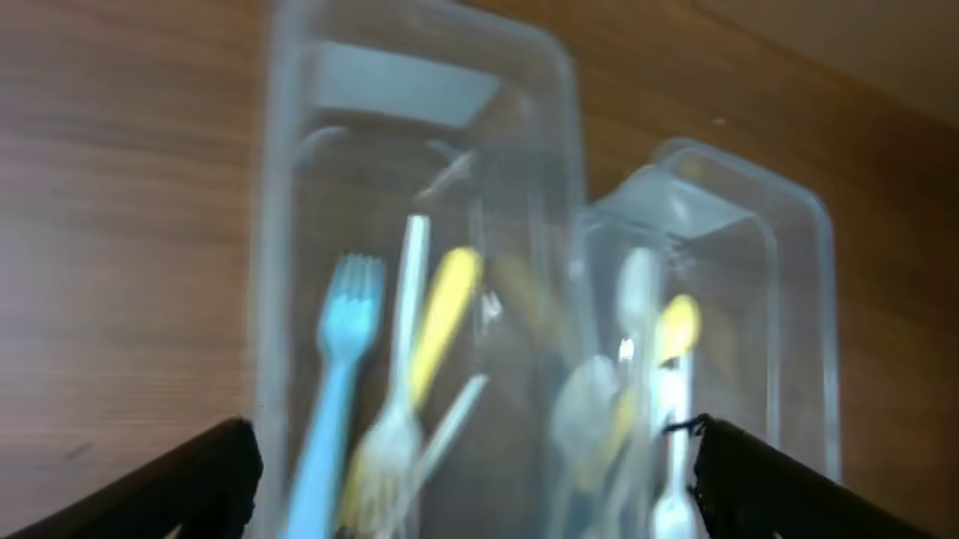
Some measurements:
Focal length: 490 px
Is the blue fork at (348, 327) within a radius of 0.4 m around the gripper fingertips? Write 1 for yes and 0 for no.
1
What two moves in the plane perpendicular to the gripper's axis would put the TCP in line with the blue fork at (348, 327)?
0.072 m left; 0.072 m down
